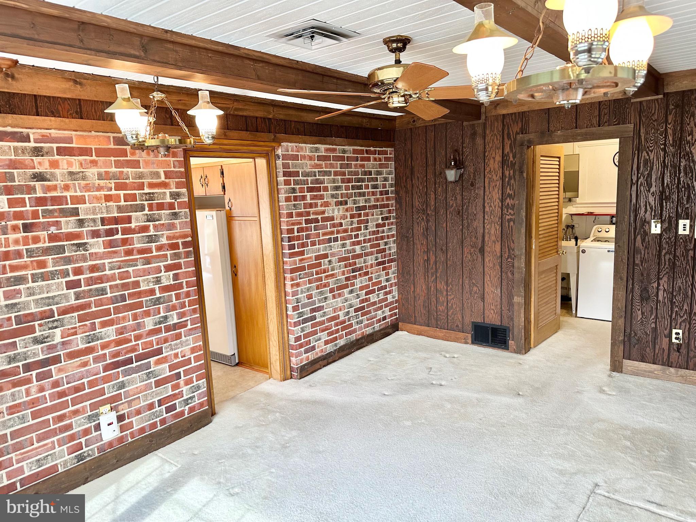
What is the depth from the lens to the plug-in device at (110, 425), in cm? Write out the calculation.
Opposite edges: (105, 405), (110, 439)
Actual span across the line of sight ≈ 21.7 cm
Apparent span = √((110 - 105)² + (439 - 405)²) = 34 px
Focal length ≈ 480 px
Depth = focal length · actual span / apparent span = 480 · 21.7 / 34 = 306.4 cm
